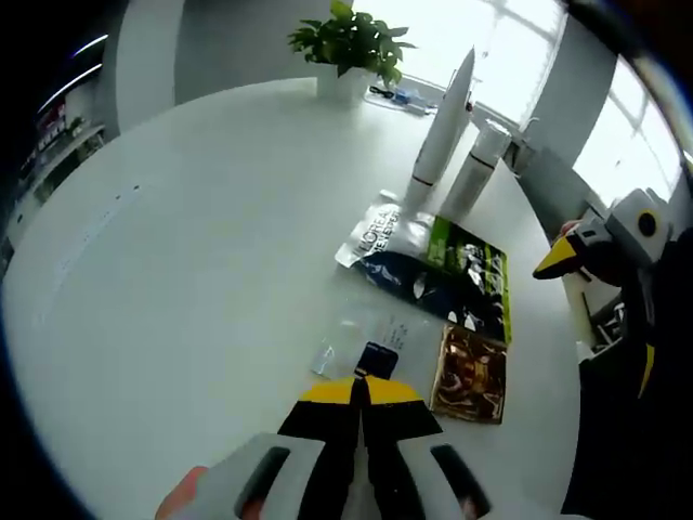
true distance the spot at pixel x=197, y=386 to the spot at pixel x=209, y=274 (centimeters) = 8.2
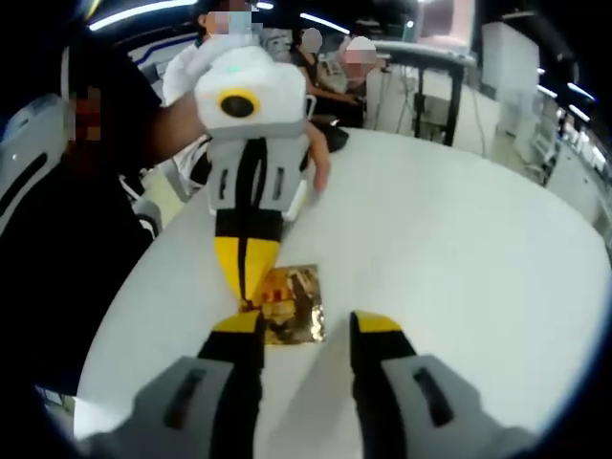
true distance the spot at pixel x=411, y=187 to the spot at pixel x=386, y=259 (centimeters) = 10.7
